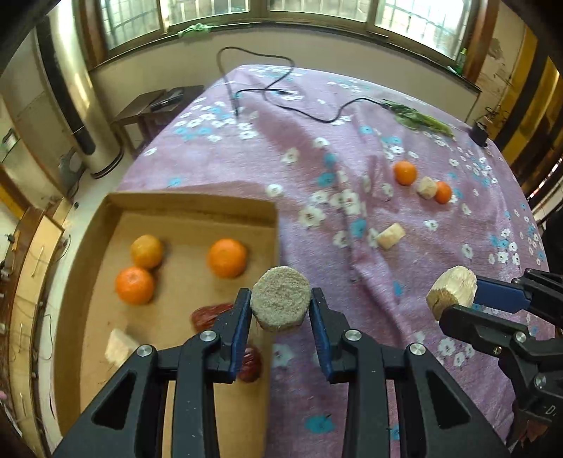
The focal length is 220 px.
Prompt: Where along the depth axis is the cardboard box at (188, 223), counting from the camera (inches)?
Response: 8.6 in

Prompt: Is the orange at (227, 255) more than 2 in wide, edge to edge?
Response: no

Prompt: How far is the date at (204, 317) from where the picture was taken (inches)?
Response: 6.0 in

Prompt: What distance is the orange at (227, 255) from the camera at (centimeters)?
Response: 17.8 cm

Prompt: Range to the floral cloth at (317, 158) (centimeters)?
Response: 24.0 cm

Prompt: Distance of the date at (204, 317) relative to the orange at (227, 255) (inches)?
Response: 2.2 in

